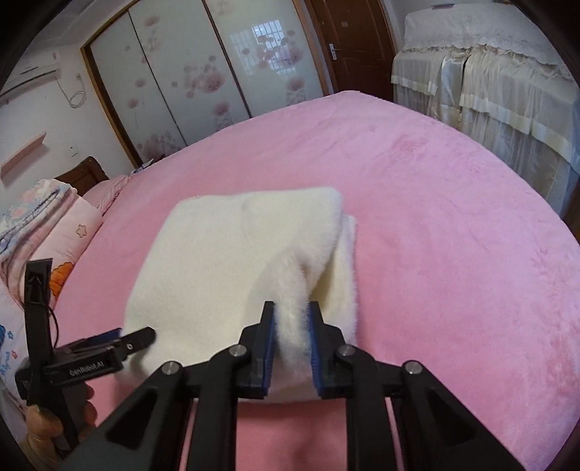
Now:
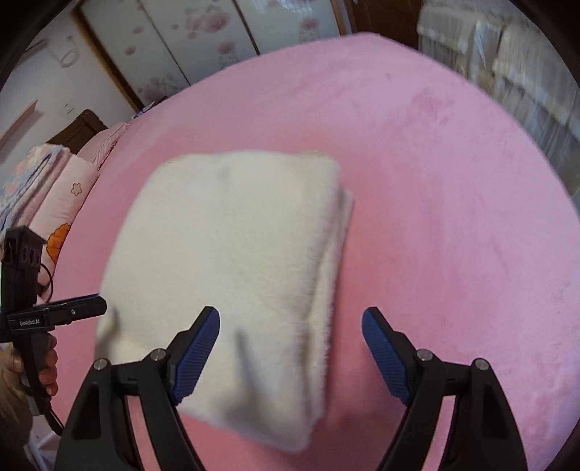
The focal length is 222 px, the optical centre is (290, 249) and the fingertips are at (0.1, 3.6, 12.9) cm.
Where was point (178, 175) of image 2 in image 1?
[196, 211]
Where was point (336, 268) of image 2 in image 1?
[352, 270]
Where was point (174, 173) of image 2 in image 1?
[192, 210]
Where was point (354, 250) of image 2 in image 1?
[364, 256]
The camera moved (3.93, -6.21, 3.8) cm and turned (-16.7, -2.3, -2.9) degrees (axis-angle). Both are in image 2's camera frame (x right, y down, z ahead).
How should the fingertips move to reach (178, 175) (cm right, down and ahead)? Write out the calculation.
Same point in image 1: (196, 211)
Lens distortion: too large to triangulate
Estimated depth ≈ 27.0 cm
Right of the camera ≈ -15.7 cm
Down from the camera ≈ -10.4 cm
Offset = (right, down, depth) − fingertips = (-15.7, -10.4, 27.0) − (0.1, 3.6, 12.9) = (-15.8, -14.0, 14.1) cm
Between the fingers? no
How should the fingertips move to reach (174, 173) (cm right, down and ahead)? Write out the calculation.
Same point in image 1: (192, 210)
Lens distortion: too large to triangulate
Estimated depth ≈ 27.5 cm
Right of the camera ≈ -16.6 cm
Down from the camera ≈ -10.9 cm
Offset = (right, down, depth) − fingertips = (-16.6, -10.9, 27.5) − (0.1, 3.6, 12.9) = (-16.7, -14.5, 14.6) cm
Between the fingers? no
